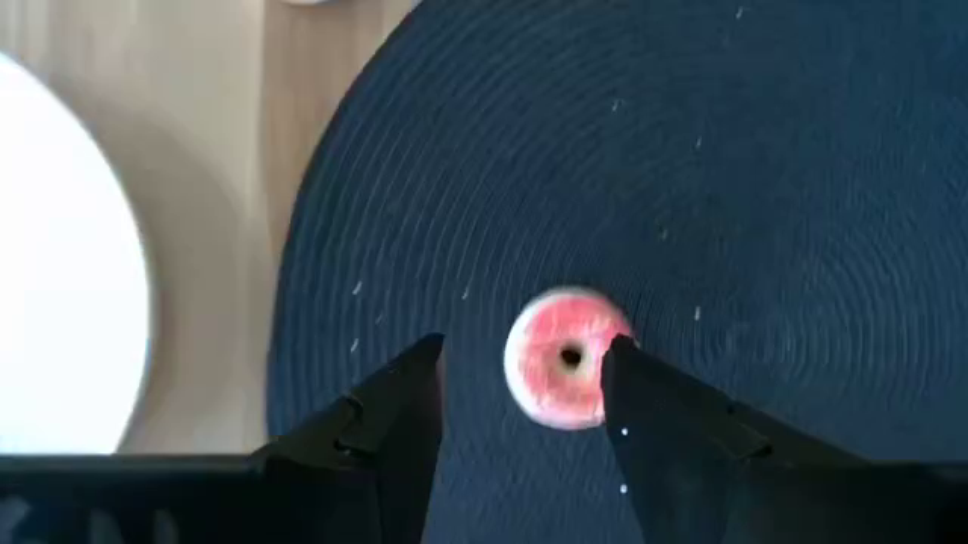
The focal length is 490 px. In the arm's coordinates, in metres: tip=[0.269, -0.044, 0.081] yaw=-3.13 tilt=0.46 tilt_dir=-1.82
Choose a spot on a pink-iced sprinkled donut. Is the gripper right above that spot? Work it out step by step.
Pink-iced sprinkled donut: pixel (569, 324)
Where the gripper would land: (502, 351)
Error right in the image ≈ 0.020 m
Error up in the image ≈ 0.008 m
Image right, in the arm's axes = (cos(yaw), sin(yaw)) = (cos(-3.13), sin(-3.13)) = (-1.000, -0.012)
Image up, in the arm's axes = (-sin(yaw), cos(yaw)) = (0.012, -1.000)
Move = error right · image right + error up · image up = 0.020 · (-1.000, -0.012) + 0.008 · (0.012, -1.000) = (-0.020, -0.008) m
Target = tip + move = (0.269, -0.044) + (-0.020, -0.008) = (0.249, -0.052) m
Distance to move = √((-0.020)² + (-0.008)²) = 0.022 m
Lined up (within 0.02 m)? 0.022 ≥ 0.02, so no
